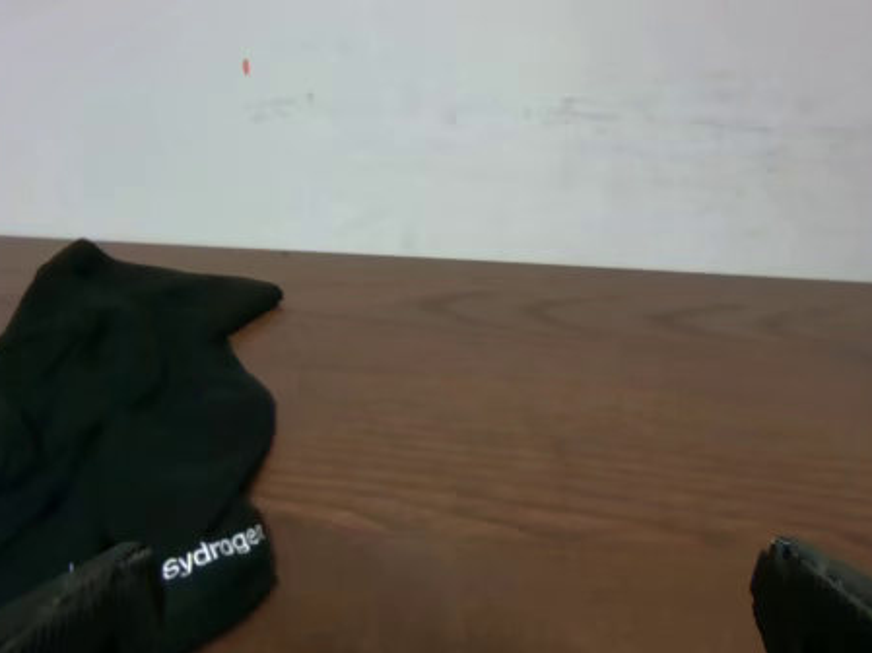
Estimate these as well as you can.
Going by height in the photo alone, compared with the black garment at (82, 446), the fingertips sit lower.
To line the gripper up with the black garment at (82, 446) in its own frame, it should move 20.3 centimeters to the left and 12.1 centimeters down.
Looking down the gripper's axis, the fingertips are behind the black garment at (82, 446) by 20.7 centimeters.
